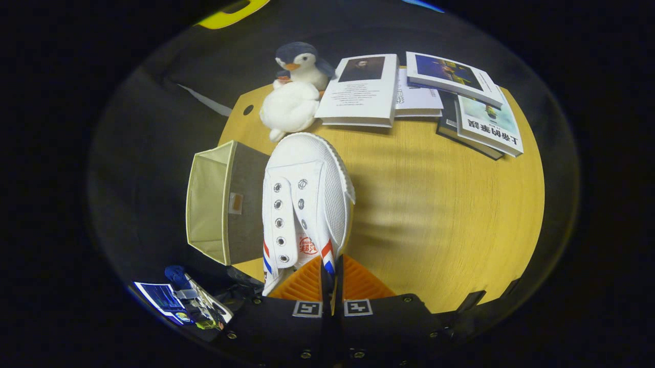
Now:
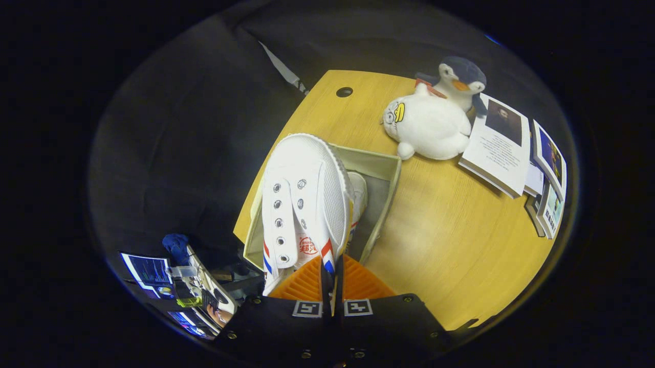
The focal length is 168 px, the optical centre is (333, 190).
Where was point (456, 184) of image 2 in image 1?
[332, 142]
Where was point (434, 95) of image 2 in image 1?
[284, 83]
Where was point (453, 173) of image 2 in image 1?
[327, 134]
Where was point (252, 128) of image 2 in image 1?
hidden
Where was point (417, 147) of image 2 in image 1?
[282, 128]
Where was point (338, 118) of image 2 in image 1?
[244, 131]
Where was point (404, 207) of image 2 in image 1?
hidden
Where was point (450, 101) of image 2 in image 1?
[296, 81]
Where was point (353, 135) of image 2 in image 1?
[253, 139]
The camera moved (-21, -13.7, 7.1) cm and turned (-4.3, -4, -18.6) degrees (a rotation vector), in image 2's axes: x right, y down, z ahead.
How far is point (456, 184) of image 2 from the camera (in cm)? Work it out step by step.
In image 1: (332, 142)
Lens distortion: too large to triangulate
Estimated depth ≈ 31.2 cm
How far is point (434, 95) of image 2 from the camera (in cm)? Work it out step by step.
In image 1: (284, 83)
Lens distortion: too large to triangulate
Estimated depth ≈ 25.2 cm
